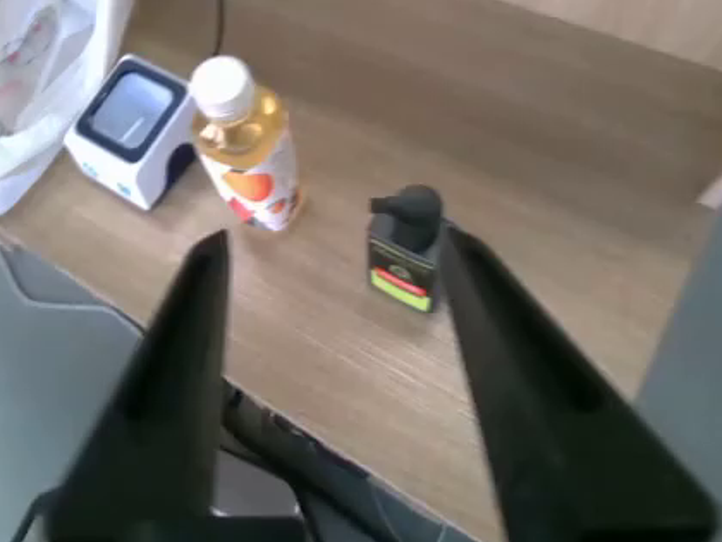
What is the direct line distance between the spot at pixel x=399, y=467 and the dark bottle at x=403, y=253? Estimated: 6.7 inches.
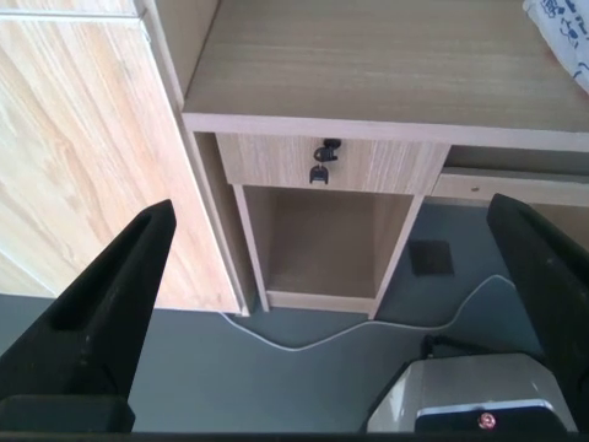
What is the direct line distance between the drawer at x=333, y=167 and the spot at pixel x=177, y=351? Estimated: 28.7 inches.
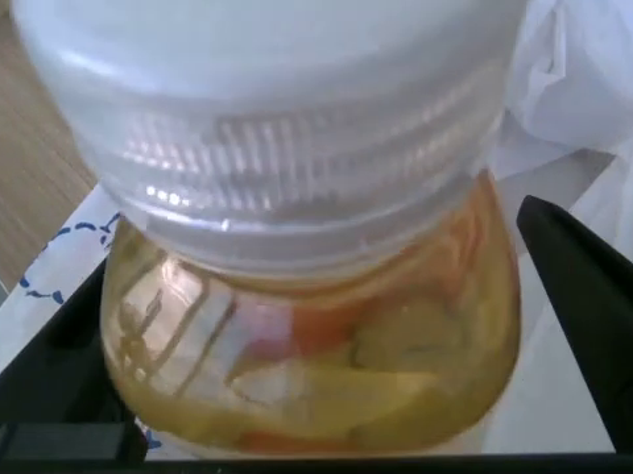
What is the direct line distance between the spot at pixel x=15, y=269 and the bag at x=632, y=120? Estimated: 14.6 inches.
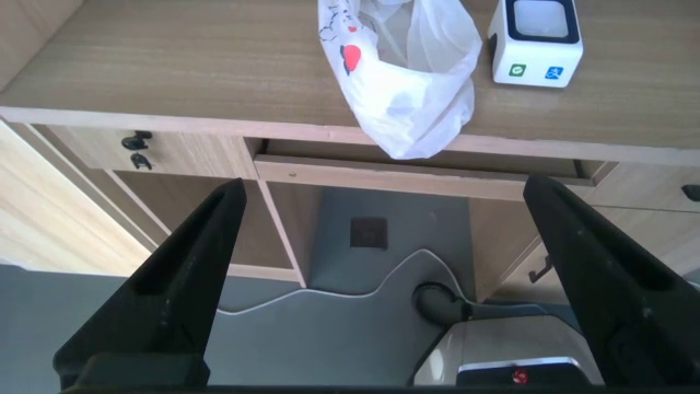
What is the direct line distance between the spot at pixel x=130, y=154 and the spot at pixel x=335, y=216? Estimated: 28.1 inches.
